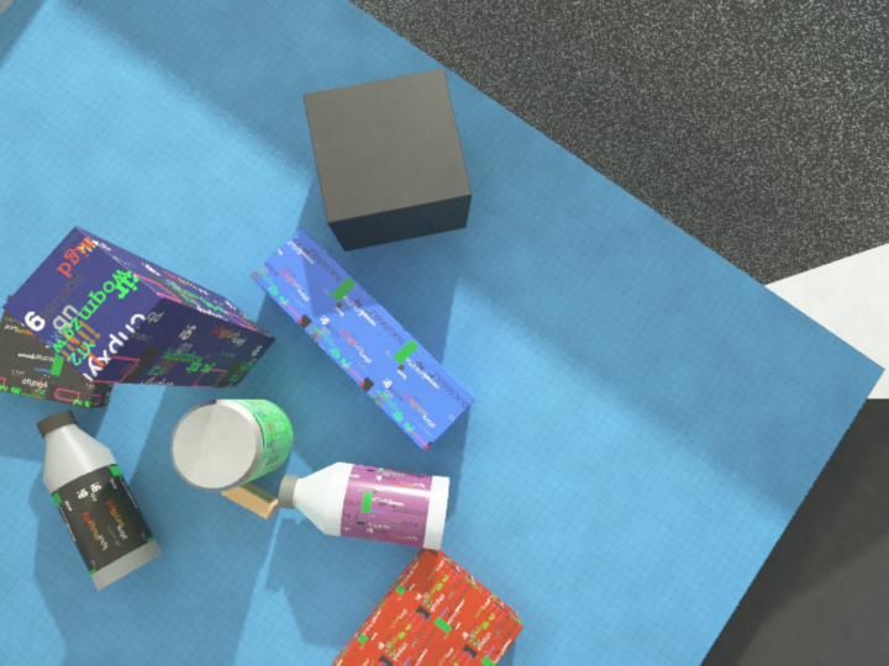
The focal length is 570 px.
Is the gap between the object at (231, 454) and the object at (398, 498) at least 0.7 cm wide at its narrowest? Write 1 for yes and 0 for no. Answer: 1
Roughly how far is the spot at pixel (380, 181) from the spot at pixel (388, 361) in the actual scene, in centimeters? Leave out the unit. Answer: 16.0
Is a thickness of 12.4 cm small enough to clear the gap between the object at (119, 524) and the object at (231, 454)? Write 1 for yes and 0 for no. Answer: 0
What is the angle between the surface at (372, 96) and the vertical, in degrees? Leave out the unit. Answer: 90
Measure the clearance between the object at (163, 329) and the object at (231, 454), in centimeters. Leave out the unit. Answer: 1.6
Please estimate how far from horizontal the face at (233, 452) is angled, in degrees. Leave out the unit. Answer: 0
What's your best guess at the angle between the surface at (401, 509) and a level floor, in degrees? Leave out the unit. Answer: 7
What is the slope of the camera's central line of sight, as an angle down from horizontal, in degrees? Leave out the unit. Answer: 83
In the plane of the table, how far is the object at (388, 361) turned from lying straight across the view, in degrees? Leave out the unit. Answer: 45
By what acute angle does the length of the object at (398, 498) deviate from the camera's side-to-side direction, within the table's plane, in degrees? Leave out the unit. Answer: 8
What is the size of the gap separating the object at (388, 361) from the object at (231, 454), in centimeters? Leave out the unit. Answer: 7.3
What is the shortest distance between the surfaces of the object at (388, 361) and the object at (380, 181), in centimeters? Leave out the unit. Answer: 1.6
